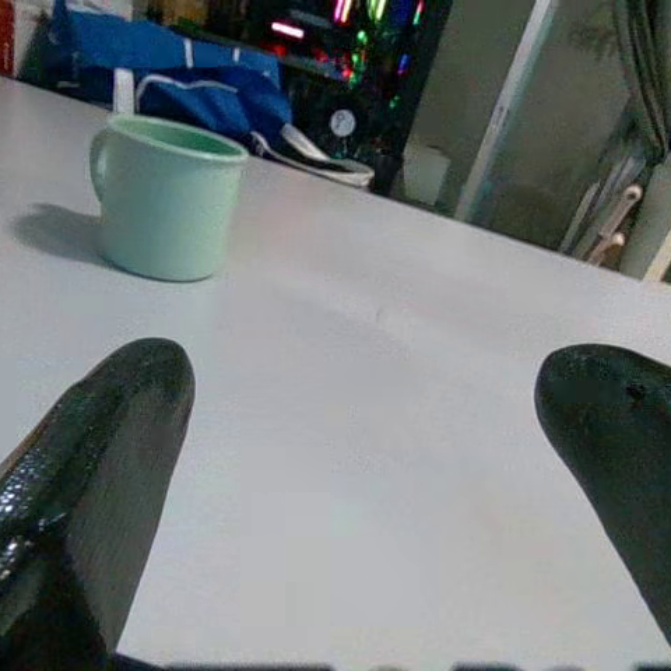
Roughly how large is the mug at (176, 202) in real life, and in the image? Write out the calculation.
Real span: about 8.4 cm
Opposite edges: (92, 184), (232, 215)
Span in the image = sqrt((232 - 92)^2 + (215 - 184)^2) = 143 px
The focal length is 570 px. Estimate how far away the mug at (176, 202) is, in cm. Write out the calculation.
Depth = focal length * real span / span in the image = 570 * 8.4 / 143 = 33.5 cm
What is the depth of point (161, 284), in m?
0.33
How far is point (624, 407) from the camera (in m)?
0.08
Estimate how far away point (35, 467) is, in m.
0.06
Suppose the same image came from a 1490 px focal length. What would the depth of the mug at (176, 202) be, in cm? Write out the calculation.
Depth = focal length * real span / span in the image = 1490 * 8.4 / 143 = 87.5 cm
